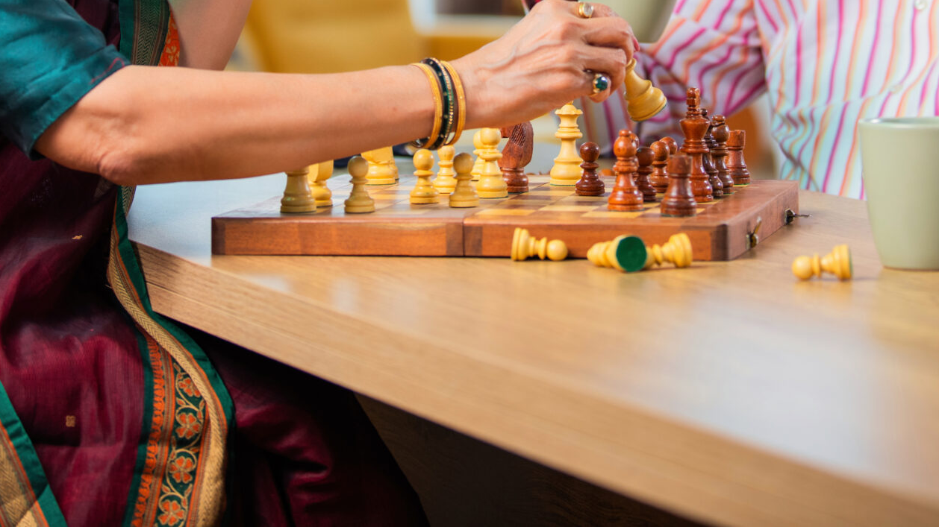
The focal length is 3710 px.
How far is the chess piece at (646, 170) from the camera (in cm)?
258.6
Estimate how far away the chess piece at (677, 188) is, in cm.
247.8
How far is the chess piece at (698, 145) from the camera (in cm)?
258.6
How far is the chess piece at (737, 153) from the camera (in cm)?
273.2
